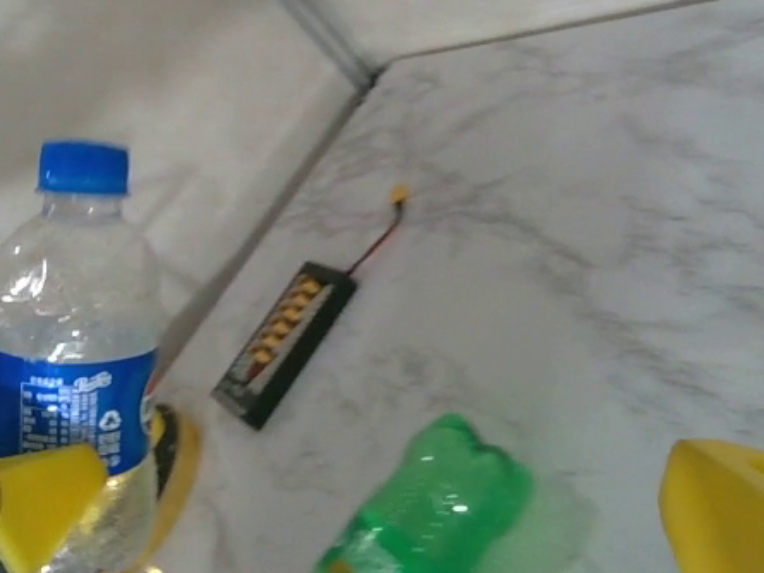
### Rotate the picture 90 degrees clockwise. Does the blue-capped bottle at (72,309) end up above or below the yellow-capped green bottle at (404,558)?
above

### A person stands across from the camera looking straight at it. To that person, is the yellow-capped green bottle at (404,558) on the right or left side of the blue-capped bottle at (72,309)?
left

